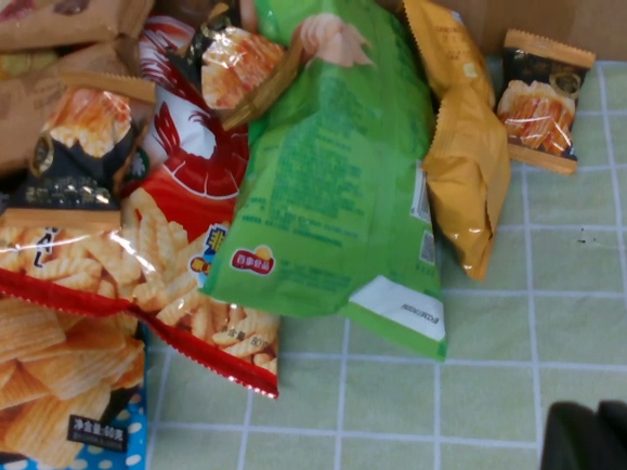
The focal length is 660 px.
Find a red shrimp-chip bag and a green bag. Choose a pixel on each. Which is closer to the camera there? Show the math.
Red shrimp-chip bag: at (145, 268), depth ≈ 33.2 cm
Green bag: at (330, 235), depth ≈ 29.5 cm
Compare the depths: 29.5 < 33.2
Closer: green bag
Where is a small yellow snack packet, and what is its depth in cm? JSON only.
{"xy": [466, 162], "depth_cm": 32.7}
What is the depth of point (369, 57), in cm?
33.2
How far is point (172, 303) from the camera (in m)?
0.331
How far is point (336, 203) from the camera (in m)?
0.298
